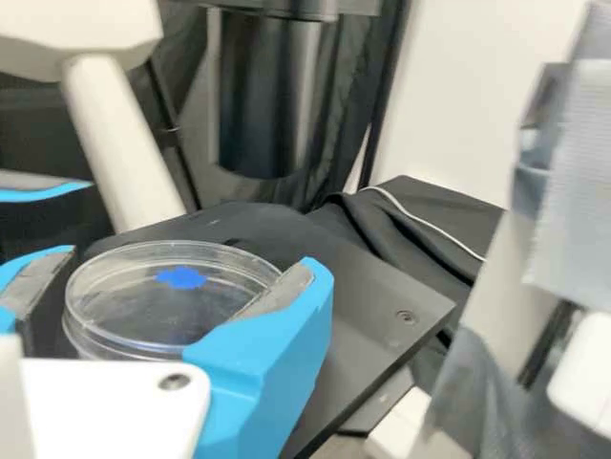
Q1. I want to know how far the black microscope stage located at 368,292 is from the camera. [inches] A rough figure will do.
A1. 10 inches

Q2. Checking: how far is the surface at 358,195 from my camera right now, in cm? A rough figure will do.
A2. 83 centimeters

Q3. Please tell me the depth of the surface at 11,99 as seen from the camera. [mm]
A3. 684 millimeters

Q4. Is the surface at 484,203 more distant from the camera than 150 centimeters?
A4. No

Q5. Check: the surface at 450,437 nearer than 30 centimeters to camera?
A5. Yes

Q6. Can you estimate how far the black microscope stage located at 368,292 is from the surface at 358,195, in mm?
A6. 582 millimeters

